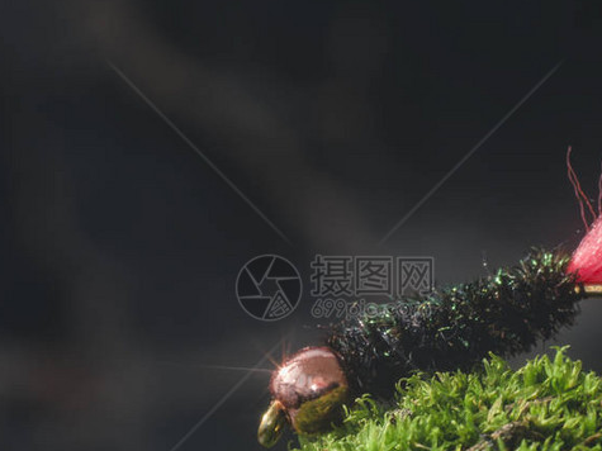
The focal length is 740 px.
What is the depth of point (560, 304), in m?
0.029
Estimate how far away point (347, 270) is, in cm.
3.9
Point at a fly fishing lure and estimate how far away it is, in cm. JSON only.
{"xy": [501, 304], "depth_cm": 3.0}
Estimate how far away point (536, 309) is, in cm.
3.0
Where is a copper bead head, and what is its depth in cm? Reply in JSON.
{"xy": [304, 394], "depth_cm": 2.9}
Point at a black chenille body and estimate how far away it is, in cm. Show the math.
Pixel: (456, 324)
Edges: (340, 362), (576, 284)
Size in the image = √((576 - 340)² + (362 - 284)²) = 249 px
Real size ≈ 1.0 cm
Distance from the camera = focal length · real size / size in the image = 740 · 1.0 / 249 = 3.0 cm
